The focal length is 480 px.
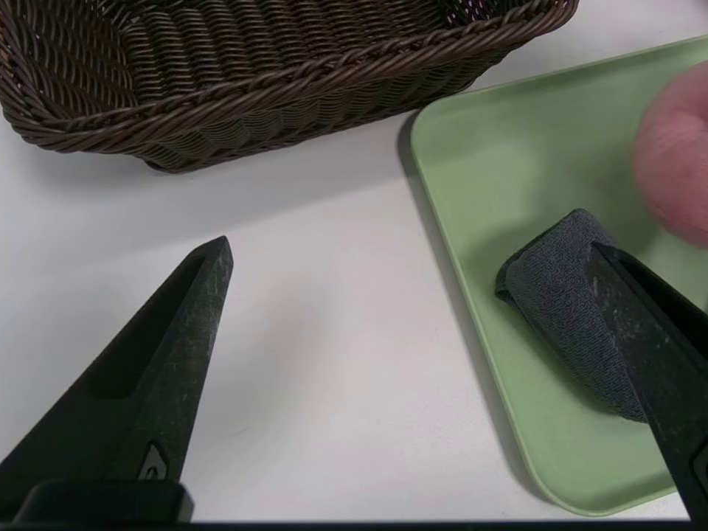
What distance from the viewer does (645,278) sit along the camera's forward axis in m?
0.098

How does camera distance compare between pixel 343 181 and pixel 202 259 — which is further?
pixel 343 181

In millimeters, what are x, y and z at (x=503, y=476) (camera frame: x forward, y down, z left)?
(259, 117, -83)

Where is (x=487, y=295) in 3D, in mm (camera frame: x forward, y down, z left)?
(289, 18, -82)

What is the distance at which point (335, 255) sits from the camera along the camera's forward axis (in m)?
0.304

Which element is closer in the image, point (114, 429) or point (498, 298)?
point (114, 429)

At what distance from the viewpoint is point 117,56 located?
0.328 metres

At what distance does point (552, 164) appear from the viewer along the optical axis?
0.318 meters

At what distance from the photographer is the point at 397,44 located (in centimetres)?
23.3

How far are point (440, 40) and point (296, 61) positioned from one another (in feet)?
0.437

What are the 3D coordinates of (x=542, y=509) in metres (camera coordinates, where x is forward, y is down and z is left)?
(0.253, 0.133, -0.103)

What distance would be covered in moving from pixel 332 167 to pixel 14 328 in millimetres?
222

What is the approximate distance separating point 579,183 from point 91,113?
0.305m

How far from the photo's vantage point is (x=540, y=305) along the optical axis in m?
0.253

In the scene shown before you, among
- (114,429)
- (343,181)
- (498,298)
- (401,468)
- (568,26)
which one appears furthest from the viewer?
(568,26)

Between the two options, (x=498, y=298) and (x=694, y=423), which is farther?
(x=498, y=298)

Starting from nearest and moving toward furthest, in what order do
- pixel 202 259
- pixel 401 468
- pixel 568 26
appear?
pixel 202 259, pixel 401 468, pixel 568 26

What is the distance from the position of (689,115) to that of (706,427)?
19.6 cm

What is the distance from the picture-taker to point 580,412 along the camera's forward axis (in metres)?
0.266

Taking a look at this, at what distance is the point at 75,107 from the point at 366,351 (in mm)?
210

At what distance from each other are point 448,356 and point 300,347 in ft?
0.290

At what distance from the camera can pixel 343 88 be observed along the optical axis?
0.238 m

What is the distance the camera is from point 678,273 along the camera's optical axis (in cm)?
29.1
